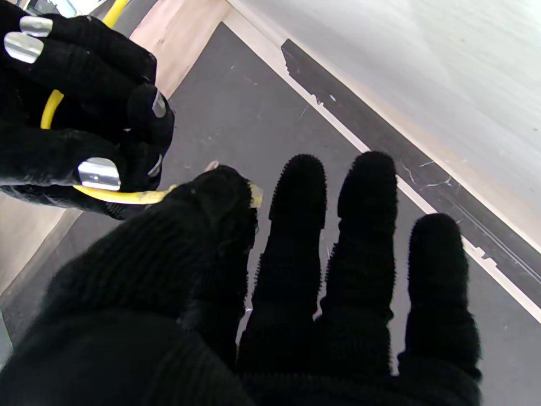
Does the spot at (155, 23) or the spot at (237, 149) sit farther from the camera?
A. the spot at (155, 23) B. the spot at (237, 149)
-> A
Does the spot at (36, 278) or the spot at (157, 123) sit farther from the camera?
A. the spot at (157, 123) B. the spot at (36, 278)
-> B
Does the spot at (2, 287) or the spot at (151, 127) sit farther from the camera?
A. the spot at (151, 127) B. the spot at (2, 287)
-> B
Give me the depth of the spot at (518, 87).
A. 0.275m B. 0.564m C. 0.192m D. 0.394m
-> C
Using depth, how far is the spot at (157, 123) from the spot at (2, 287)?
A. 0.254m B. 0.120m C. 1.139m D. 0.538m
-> C
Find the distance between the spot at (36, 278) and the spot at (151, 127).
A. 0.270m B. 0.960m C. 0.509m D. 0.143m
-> B
